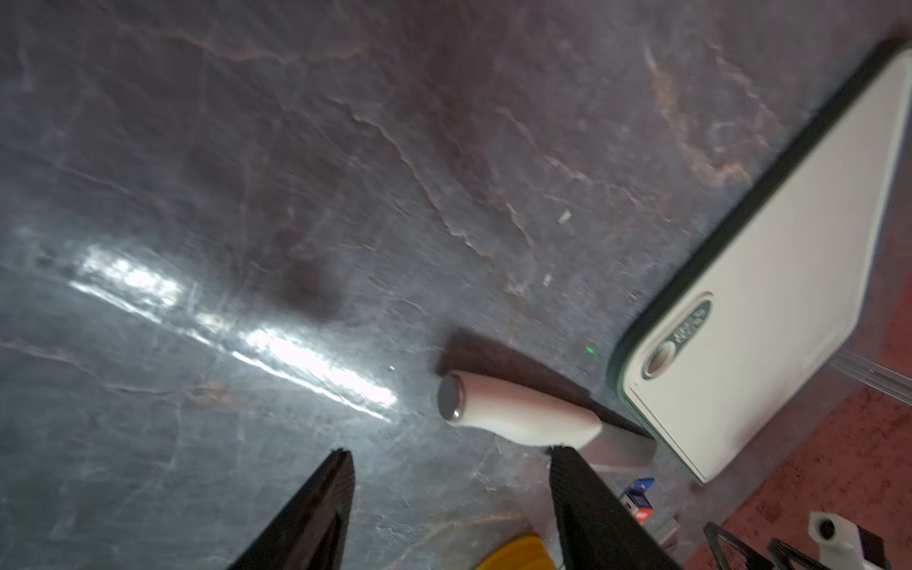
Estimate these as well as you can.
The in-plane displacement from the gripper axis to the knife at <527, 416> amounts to 3.8 cm right and 4.2 cm down.
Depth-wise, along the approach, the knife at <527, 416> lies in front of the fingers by 5.4 cm.
